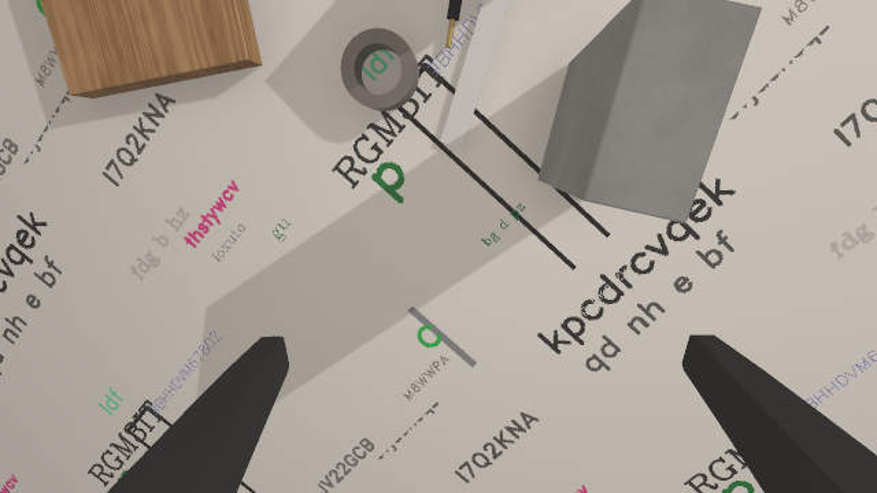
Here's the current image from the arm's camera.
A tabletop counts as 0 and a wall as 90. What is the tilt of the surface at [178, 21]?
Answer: approx. 0°
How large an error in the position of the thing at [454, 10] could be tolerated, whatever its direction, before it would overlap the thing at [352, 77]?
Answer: approx. 22 mm
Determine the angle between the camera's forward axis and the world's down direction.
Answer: approx. 13°
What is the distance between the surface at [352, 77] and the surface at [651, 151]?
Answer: approx. 201 mm
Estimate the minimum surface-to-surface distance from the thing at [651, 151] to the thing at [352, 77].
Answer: approx. 98 mm
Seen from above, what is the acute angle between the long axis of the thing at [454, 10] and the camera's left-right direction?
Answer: approx. 80°
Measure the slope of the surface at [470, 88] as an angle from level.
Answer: approx. 1°
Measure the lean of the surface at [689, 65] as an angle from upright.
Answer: approx. 90°
